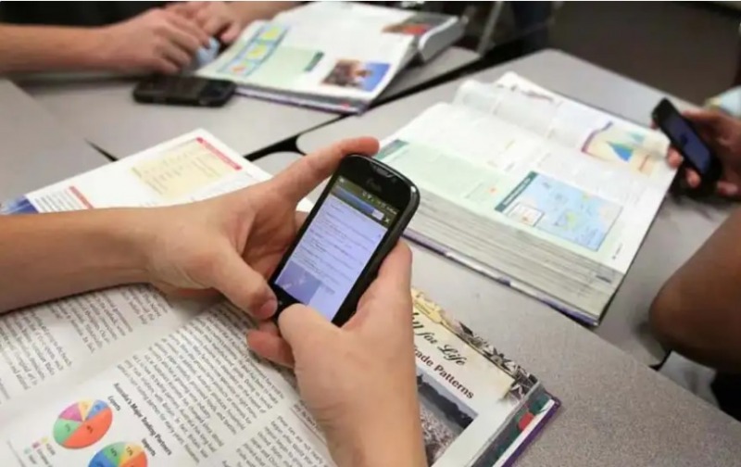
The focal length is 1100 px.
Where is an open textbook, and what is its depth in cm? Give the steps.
Location: (533, 190)
Opposite edges: (395, 134), (645, 234)
Size in pixels = sqrt((645 - 395)^2 + (234 - 134)^2) = 269 px
Actual size: about 23.7 cm
Distance from the camera = focal length * actual size / size in pixels = 1100 * 23.7 / 269 = 96.9 cm
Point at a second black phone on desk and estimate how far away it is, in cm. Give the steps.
Location: (183, 91)
Opposite edges: (133, 90), (234, 92)
Size in pixels = sqrt((234 - 133)^2 + (92 - 90)^2) = 101 px
Actual size: about 9.9 cm
Distance from the camera = focal length * actual size / size in pixels = 1100 * 9.9 / 101 = 107.8 cm
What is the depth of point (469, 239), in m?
0.904
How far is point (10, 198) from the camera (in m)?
0.919
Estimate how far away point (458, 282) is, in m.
0.874
